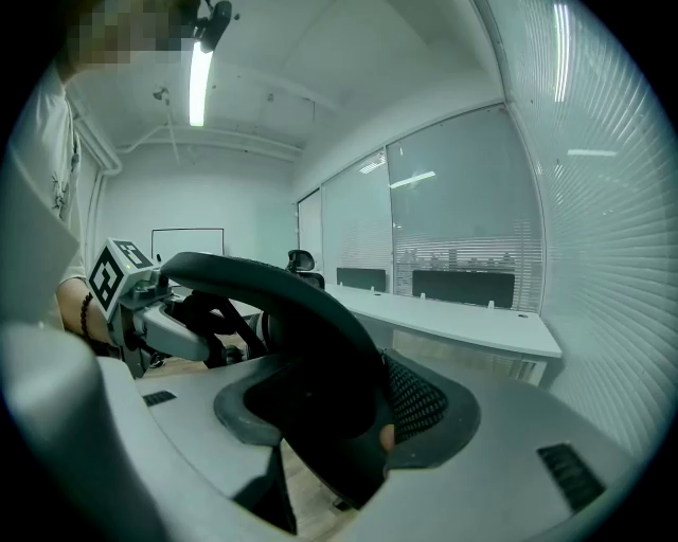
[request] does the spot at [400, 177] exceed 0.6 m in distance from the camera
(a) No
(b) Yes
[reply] (b) Yes
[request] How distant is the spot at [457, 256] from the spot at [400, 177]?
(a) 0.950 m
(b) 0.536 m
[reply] (a) 0.950 m
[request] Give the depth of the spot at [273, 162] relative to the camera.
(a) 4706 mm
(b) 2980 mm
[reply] (b) 2980 mm
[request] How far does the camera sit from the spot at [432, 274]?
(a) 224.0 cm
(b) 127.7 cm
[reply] (b) 127.7 cm
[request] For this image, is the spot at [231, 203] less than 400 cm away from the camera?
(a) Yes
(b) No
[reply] (a) Yes
